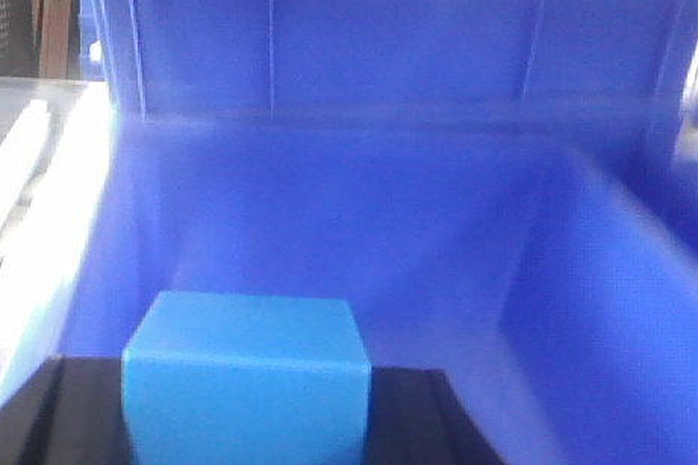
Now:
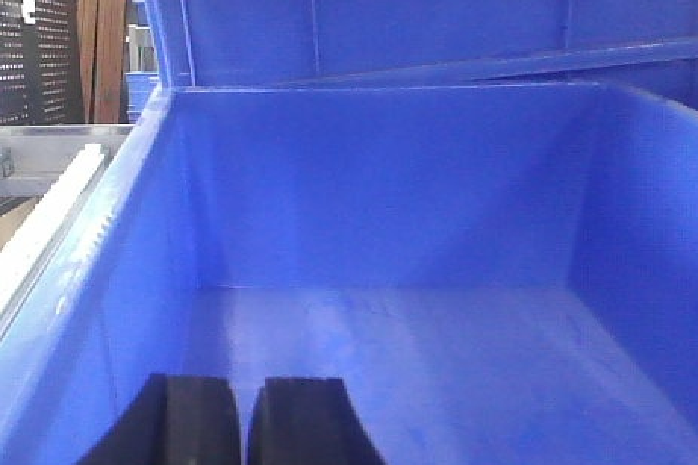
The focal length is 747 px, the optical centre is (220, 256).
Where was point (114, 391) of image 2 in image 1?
out of view
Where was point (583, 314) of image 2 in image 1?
[512, 361]
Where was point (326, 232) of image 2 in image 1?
[271, 264]
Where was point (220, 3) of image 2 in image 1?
[174, 28]
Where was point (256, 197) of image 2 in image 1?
[203, 227]
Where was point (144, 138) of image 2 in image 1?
[87, 204]
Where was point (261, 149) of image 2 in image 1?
[210, 181]
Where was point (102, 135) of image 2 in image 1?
[48, 91]
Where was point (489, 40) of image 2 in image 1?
[449, 82]
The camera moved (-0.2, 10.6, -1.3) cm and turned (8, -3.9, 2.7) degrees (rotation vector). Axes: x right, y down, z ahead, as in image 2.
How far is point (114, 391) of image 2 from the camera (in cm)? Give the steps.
In image 1: out of view, so can't triangulate
Depth by eye ≈ 30.5 cm
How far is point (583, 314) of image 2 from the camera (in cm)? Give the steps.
In image 1: (512, 361)
Lens distortion: small
Corrected for the turn = (512, 361) rotated by (-8, 3.9, -2.7) degrees = (590, 459)
Disparity in y = 459 − 314 = 145 px
Pixels from centre = 459 − 256 = 203 px
Depth = (focal length × move down − pixels from centre × move ahead) / disparity = (747 × 10.6 − 203 × (-1.3)) / 145 = (7918.2 − (-263.9)) / 145 = 8182.1 / 145 = 56.4 cm
